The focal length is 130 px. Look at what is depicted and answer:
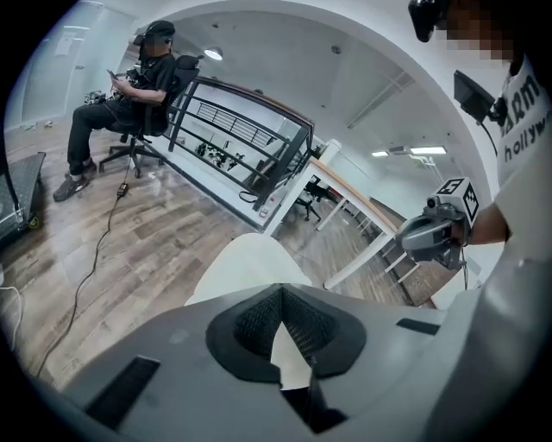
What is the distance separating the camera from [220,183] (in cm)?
130.6

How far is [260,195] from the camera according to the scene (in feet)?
3.838

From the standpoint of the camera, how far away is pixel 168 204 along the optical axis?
0.813 m

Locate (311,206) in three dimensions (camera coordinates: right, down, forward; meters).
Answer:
(0.602, -0.248, 2.356)

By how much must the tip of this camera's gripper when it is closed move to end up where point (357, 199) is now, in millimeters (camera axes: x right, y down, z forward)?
(457, -174, 593)

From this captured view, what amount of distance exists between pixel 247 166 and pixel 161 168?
0.934 m

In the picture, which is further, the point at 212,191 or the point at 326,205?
the point at 326,205

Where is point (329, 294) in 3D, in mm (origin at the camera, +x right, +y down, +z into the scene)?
(38, 57, 87)

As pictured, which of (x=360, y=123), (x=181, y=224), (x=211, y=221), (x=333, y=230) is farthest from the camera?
(x=360, y=123)

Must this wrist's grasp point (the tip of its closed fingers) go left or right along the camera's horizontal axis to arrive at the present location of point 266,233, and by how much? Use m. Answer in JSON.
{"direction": "left", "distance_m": 0.102}

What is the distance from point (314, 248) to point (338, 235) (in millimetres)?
1257

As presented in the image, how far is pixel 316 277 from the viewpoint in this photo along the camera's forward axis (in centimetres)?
113.0

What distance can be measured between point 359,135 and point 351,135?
0.383 meters

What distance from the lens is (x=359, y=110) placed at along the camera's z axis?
3.205 meters

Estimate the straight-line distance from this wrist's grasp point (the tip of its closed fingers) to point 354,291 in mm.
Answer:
1624

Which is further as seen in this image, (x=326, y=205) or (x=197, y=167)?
(x=326, y=205)

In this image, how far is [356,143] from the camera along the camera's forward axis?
495.0cm

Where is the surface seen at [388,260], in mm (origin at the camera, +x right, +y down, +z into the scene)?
(3380, 1243, 3247)

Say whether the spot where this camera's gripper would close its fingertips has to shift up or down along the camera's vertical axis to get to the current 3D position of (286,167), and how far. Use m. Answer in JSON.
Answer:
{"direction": "up", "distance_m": 0.511}

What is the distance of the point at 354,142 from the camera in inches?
194.09

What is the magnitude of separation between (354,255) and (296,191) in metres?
2.021

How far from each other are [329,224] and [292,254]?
5.883 feet

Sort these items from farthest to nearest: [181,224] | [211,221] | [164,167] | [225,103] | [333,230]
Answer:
[225,103]
[333,230]
[164,167]
[211,221]
[181,224]

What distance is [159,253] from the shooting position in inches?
21.64

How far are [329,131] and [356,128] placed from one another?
119.0cm

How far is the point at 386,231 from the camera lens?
0.747m

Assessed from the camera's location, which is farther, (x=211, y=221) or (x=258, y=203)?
(x=258, y=203)
